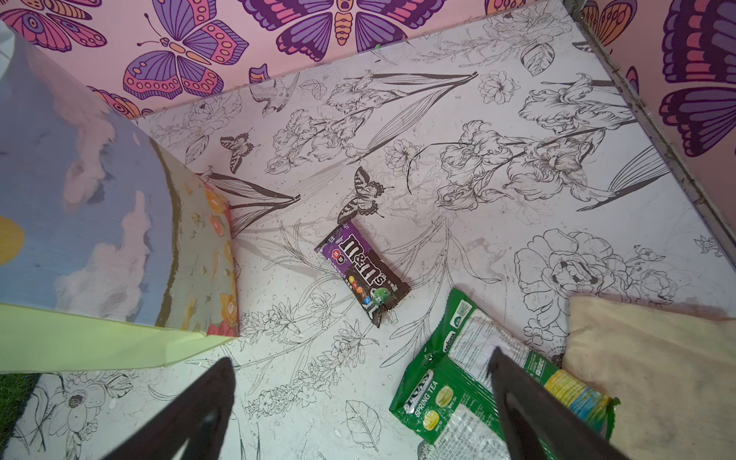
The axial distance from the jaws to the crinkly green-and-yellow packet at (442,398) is 8.4 cm.
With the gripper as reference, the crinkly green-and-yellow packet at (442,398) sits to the right.
